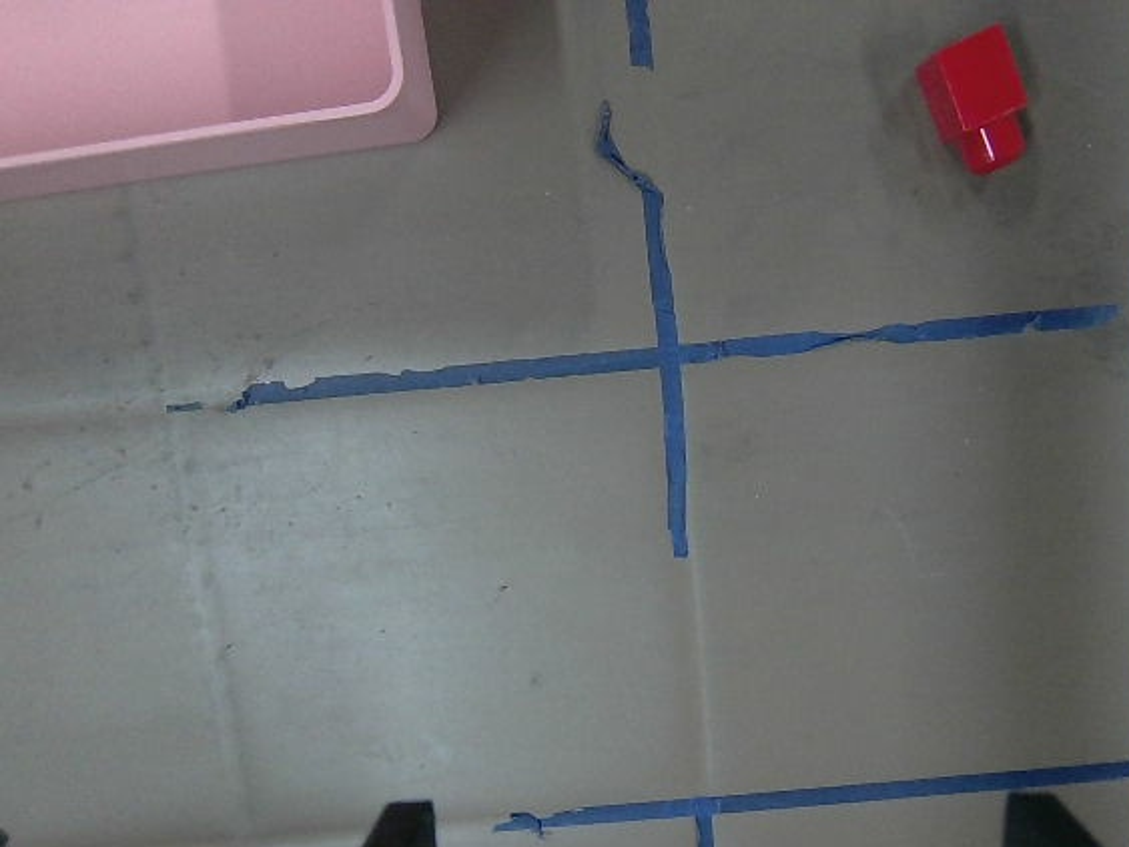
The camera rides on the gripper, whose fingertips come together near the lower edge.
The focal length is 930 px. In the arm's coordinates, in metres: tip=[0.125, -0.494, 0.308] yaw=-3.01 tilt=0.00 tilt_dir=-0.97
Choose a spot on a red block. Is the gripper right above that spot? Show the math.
Red block: at (973, 89)
Going straight down, the gripper lands at: (672, 529)
Offset right in the picture ≈ 0.134 m
Offset up in the picture ≈ 0.199 m
Picture right, in the arm's axes = (cos(yaw), sin(yaw)) = (cos(-3.01), sin(-3.01)) = (-0.991, -0.131)
Picture up, in the arm's axes = (-sin(yaw), cos(yaw)) = (0.131, -0.991)
Move = offset right × picture right + offset up × picture up = 0.134 × (-0.991, -0.131) + 0.199 × (0.131, -0.991) = (-0.107, -0.215) m
Goal = tip + move = (0.125, -0.494) + (-0.107, -0.215) = (0.018, -0.709) m
Distance to move = √((-0.107)² + (-0.215)²) = 0.240 m
Lined up (within 0.02 m)? 0.240 ≥ 0.02, so no
